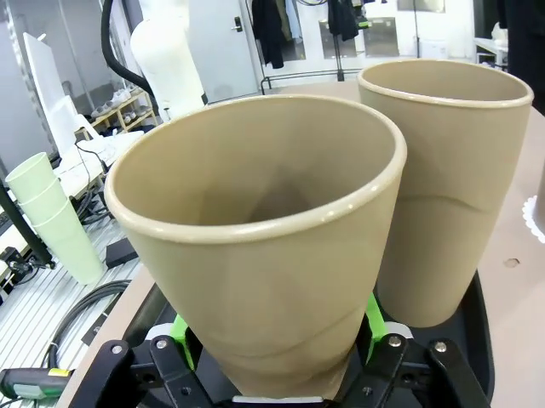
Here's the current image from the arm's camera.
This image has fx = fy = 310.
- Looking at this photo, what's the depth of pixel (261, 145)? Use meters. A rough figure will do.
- 0.12 metres
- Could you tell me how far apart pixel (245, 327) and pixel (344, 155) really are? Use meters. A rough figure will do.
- 0.07 metres
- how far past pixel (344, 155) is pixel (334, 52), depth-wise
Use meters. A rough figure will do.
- 3.23 metres
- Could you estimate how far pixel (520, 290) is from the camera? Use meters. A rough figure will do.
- 0.18 metres
